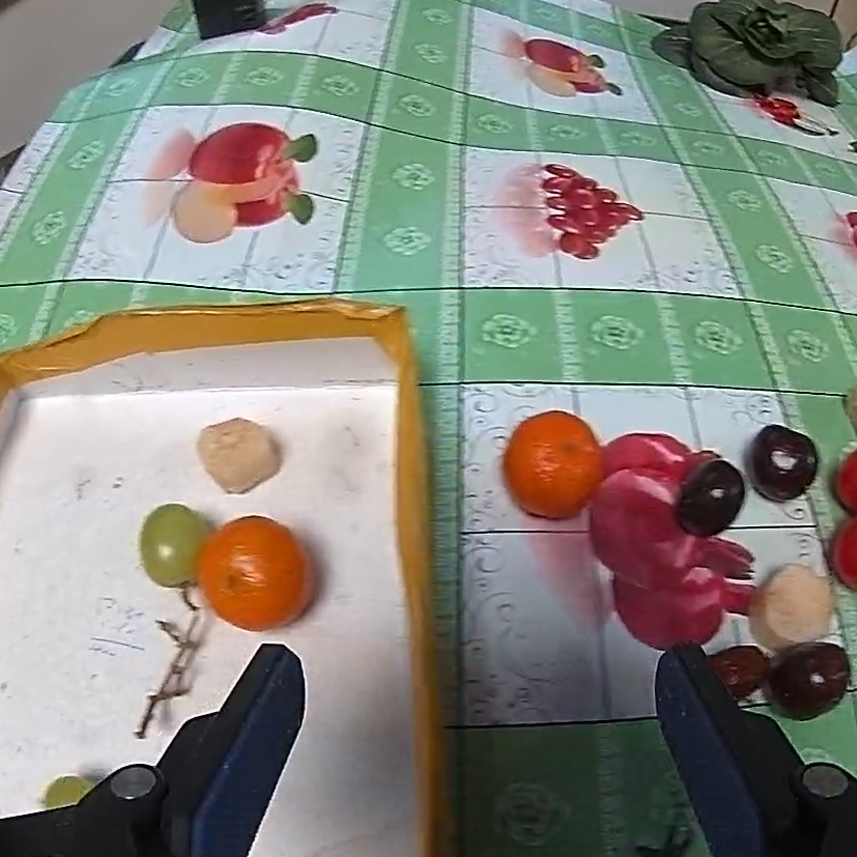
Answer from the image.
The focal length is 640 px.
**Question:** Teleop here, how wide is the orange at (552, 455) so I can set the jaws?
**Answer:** 3.3 centimeters

